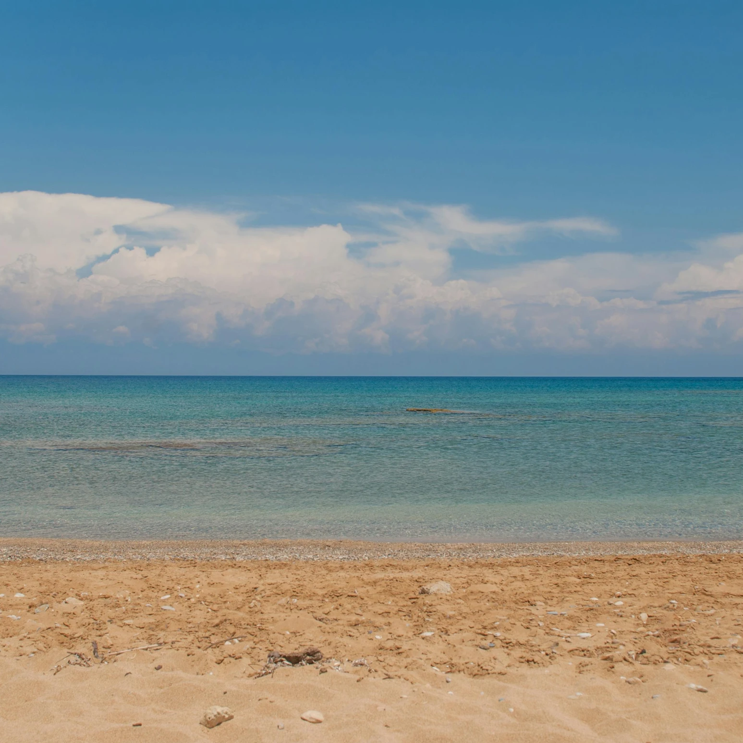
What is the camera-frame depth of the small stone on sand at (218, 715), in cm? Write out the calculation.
Edge pixels: (199, 723), (229, 709)
Real size across the view ≈ 26.9 cm
Size in the image = √((229 - 199)² + (723 - 709)²) = 33 px
Focal length ≈ 670 px
Distance = focal length × real size / size in the image = 670 × 26.9 / 33 = 546.2 cm
